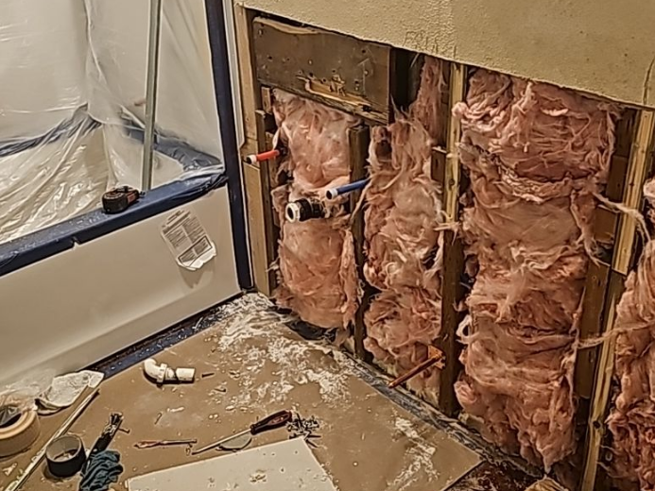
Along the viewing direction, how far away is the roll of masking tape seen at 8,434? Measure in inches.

That's 85 inches.

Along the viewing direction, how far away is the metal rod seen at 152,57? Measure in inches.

That's 97 inches.

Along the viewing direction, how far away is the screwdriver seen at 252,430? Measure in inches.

That's 86 inches.

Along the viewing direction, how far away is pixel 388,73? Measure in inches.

That's 79 inches.

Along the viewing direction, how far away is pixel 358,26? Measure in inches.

That's 80 inches.

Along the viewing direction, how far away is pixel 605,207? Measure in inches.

That's 69 inches.

